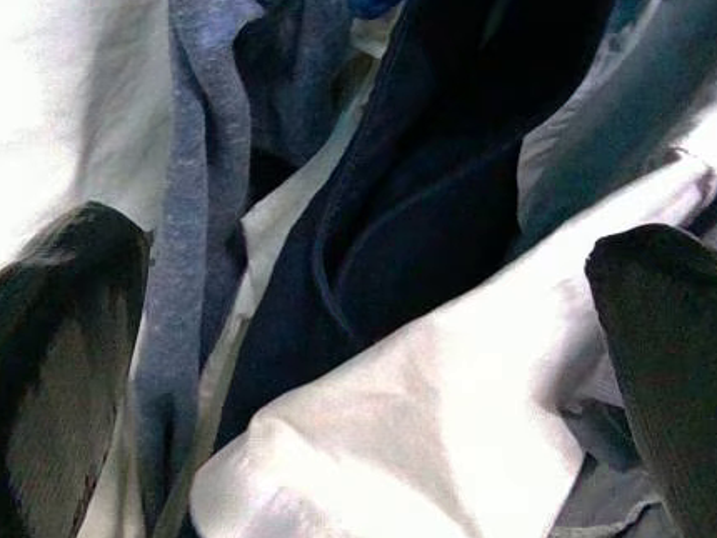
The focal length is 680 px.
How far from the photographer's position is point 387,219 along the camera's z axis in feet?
0.690

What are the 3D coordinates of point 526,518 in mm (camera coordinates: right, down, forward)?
(48, 71, 203)

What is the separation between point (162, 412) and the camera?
0.339m

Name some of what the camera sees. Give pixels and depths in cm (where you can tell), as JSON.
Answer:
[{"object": "grey-blue cloth", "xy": [222, 70], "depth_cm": 17.9}, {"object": "navy garment", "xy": [447, 202]}]

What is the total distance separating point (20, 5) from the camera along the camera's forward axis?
9.30 inches

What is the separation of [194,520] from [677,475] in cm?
14.5

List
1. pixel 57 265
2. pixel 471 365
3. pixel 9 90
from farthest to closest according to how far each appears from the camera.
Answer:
1. pixel 9 90
2. pixel 471 365
3. pixel 57 265

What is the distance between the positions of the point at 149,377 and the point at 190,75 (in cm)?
17.3

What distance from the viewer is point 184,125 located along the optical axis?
200mm

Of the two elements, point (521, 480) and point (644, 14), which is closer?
point (521, 480)

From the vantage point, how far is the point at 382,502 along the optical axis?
0.634ft

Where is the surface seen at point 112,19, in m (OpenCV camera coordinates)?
(-0.102, -0.104, 0.266)

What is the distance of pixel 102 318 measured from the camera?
0.081 meters

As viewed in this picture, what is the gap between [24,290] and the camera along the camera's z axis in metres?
0.069

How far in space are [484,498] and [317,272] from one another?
0.079 metres

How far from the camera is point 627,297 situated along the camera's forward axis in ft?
0.316

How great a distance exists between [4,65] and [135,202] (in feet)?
0.290

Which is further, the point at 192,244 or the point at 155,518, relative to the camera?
the point at 155,518
